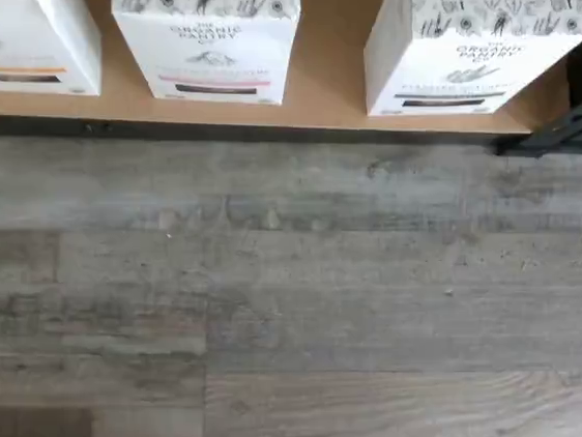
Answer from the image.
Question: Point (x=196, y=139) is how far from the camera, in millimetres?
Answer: 648 mm

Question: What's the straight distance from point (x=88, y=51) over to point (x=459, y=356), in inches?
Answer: 17.9 in

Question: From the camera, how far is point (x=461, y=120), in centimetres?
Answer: 59.7 cm

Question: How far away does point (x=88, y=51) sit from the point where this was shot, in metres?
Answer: 0.537 m

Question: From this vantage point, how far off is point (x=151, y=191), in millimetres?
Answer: 641 mm

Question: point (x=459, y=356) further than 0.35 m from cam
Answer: yes

